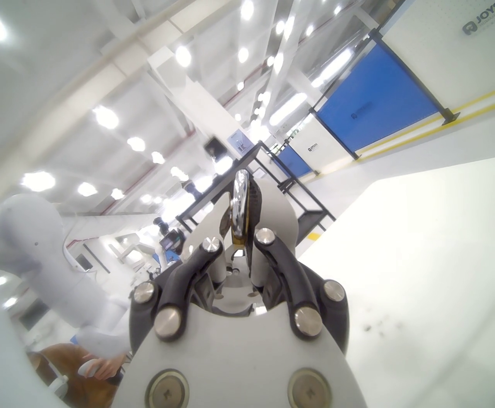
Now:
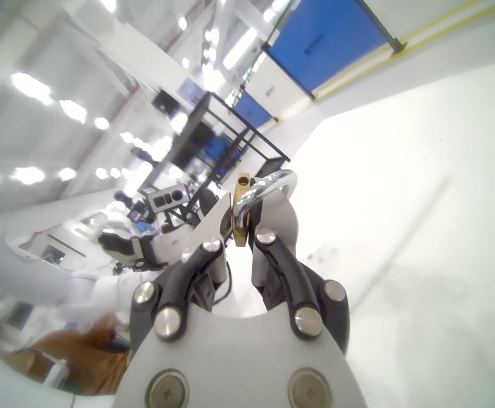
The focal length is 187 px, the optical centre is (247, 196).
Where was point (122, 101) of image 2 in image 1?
[179, 141]
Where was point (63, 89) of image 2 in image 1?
[133, 125]
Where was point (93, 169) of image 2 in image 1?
[140, 194]
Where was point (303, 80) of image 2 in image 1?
[347, 141]
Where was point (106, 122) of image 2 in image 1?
[160, 157]
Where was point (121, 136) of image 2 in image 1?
[170, 170]
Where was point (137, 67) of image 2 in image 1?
[198, 116]
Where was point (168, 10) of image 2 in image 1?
[232, 74]
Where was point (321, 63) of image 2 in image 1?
[366, 127]
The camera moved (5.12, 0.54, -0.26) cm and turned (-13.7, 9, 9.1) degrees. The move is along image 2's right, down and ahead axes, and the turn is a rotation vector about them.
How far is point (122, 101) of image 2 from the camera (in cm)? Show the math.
Same point in image 1: (179, 141)
Lens distortion: too large to triangulate
Depth by eye ≈ 385.3 cm
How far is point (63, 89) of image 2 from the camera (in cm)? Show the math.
Same point in image 1: (133, 125)
Lens distortion: too large to triangulate
Depth by eye ≈ 258.5 cm
